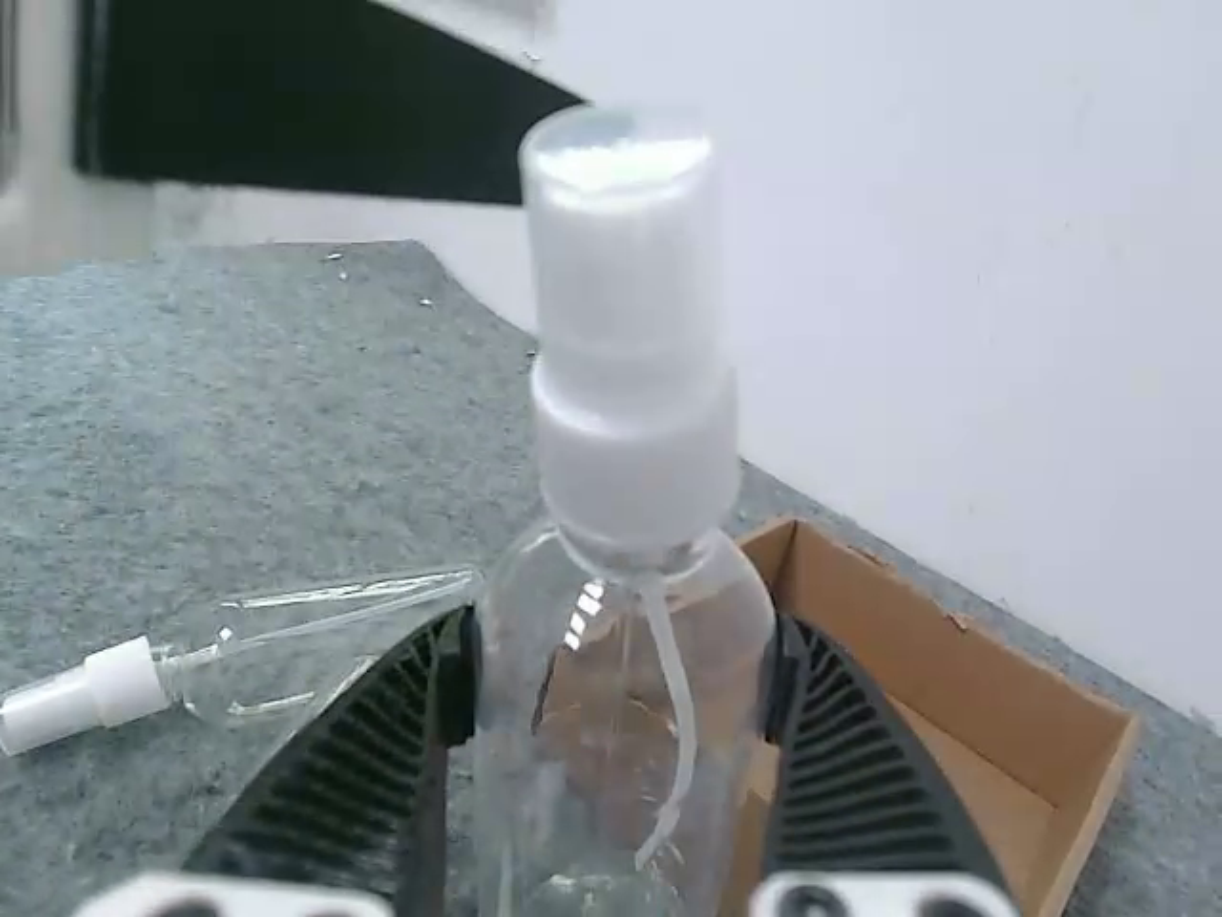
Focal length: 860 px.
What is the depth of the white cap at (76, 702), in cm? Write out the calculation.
True size ≈ 1.9 cm
Edges: (66, 671), (86, 729)
Apparent size = √((86 − 66)² + (729 − 671)²) = 61 px
Distance from the camera = focal length × true size ÷ apparent size = 860 × 1.9 ÷ 61 = 26.8 cm
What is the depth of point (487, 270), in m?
0.706
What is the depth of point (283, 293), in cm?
62.1
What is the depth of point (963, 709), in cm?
36.1
